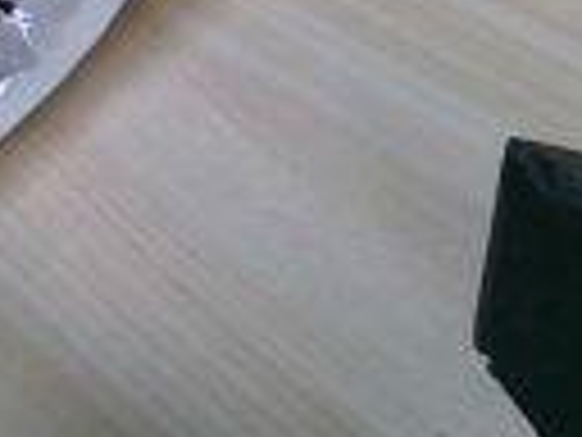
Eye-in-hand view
Question: Say the depth of the surface at 47,293. [mm]
Answer: 142

Question: Estimate the true distance between the surface at 338,343 and the surface at 215,138. [mm]
Answer: 35

Question: Estimate depth: the surface at 215,138. [mm]
Answer: 154

Question: distance from the surface at 329,411 to the surface at 47,293? [mm]
Answer: 42

